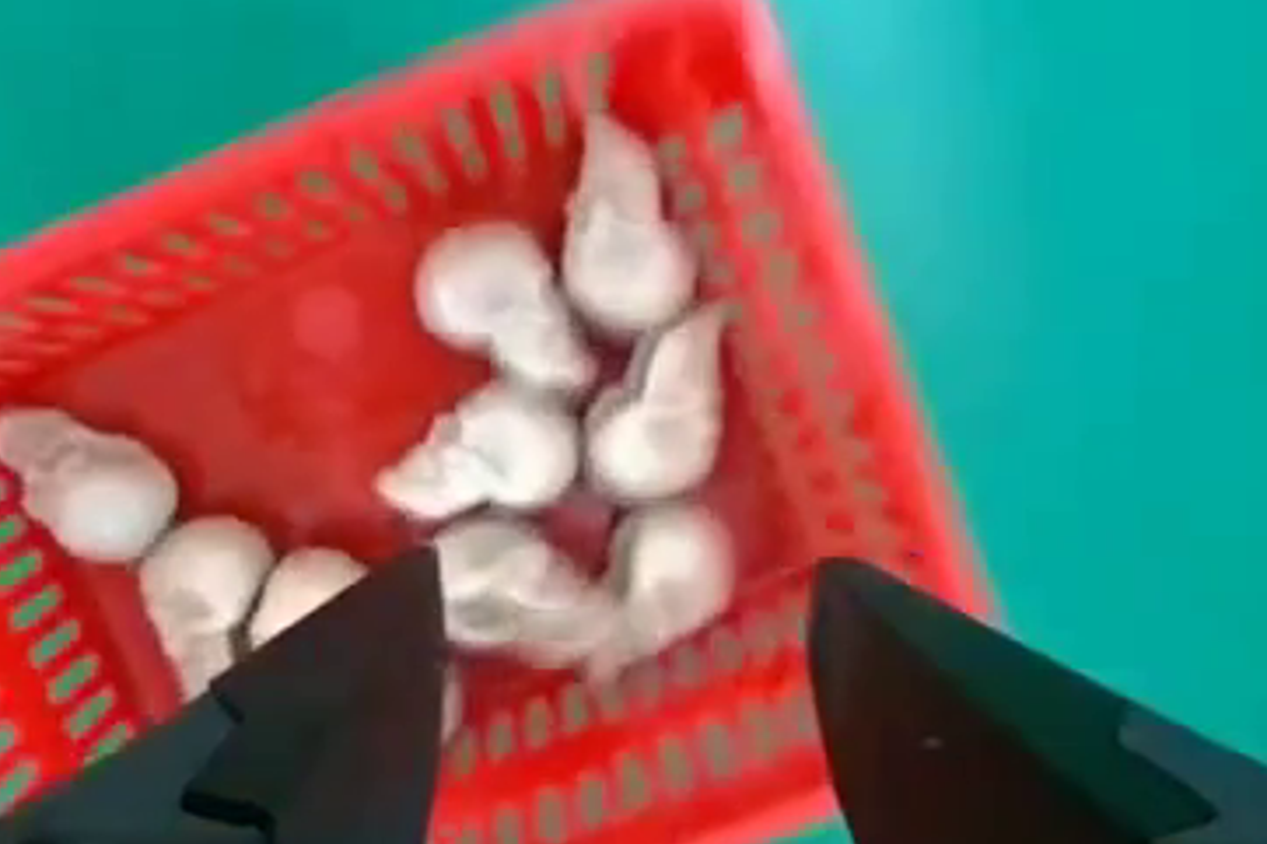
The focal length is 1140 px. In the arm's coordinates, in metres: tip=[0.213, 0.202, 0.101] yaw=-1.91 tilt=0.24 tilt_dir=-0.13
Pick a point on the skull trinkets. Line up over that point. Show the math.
Skull trinkets: pixel (512, 446)
Spot straight below the gripper: (622, 479)
Gap right in the picture ≈ -0.017 m
Gap up in the picture ≈ 0.005 m
Picture right, in the arm's axes = (cos(yaw), sin(yaw)) = (cos(-1.91), sin(-1.91)) = (-0.333, -0.943)
Picture up, in the arm's axes = (-sin(yaw), cos(yaw)) = (0.943, -0.333)
Move = gap right * picture right + gap up * picture up = -0.017 * (-0.333, -0.943) + 0.005 * (0.943, -0.333) = (0.010, 0.014) m
Goal = tip + move = (0.213, 0.202) + (0.010, 0.014) = (0.223, 0.216) m
Distance to move = sqrt(0.010^2 + 0.014^2) = 0.017 m
Lined up before the move (within 0.02 m)? 0.017 < 0.02, so yes
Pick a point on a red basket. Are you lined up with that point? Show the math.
Red basket: pixel (239, 194)
Spot straight below the gripper: (622, 479)
Gap right in the picture ≈ -0.047 m
Gap up in the picture ≈ 0.040 m
Picture right, in the arm's axes = (cos(yaw), sin(yaw)) = (cos(-1.91), sin(-1.91)) = (-0.333, -0.943)
Picture up, in the arm's axes = (-sin(yaw), cos(yaw)) = (0.943, -0.333)
Move = gap right * picture right + gap up * picture up = -0.047 * (-0.333, -0.943) + 0.040 * (0.943, -0.333) = (0.053, 0.031) m
Goal = tip + move = (0.213, 0.202) + (0.053, 0.031) = (0.266, 0.233) m
Distance to move = sqrt(0.053^2 + 0.031^2) = 0.061 m
Lined up (within 0.02 m)? 0.061 >= 0.02, so no
